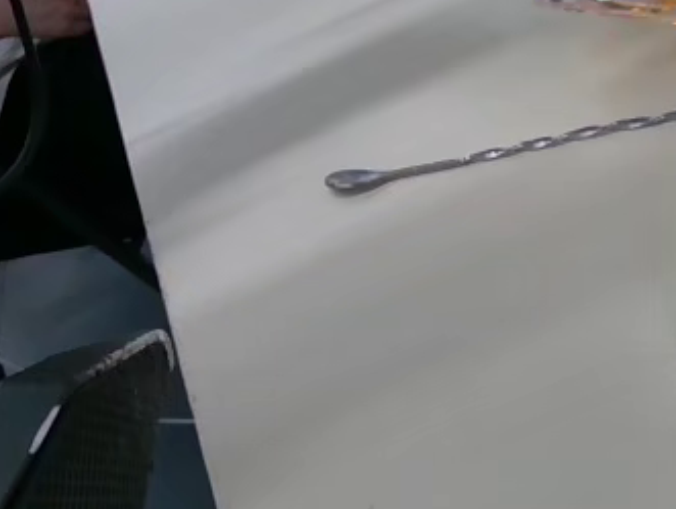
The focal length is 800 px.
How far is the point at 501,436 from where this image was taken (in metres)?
0.25

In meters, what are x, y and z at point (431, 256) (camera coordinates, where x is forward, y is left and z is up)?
(0.321, -0.038, -0.001)

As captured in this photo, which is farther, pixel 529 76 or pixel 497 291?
pixel 529 76

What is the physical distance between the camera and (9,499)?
0.06m

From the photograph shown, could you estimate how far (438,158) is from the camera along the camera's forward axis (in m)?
0.37

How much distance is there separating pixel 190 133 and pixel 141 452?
367mm

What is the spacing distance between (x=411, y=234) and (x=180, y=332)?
4.05 inches

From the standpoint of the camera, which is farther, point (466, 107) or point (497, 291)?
point (466, 107)

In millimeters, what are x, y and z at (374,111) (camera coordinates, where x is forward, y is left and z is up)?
(411, -19, 72)

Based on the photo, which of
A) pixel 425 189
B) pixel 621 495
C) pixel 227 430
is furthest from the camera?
pixel 425 189

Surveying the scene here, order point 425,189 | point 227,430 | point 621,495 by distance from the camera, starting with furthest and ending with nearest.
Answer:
point 425,189 → point 227,430 → point 621,495

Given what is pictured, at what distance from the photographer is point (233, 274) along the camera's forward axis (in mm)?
346

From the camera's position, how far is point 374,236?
341mm

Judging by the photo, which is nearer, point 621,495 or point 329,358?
point 621,495

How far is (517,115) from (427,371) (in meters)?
0.15

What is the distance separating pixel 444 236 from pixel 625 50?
14.6cm

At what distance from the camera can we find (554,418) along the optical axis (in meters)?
0.25

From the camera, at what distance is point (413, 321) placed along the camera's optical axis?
29.9cm

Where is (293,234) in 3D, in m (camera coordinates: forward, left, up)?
(0.356, 0.019, 0.009)

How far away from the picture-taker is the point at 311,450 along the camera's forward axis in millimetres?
268

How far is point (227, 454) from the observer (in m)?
0.28

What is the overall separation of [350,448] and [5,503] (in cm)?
21.0

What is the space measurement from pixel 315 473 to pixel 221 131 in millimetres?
230
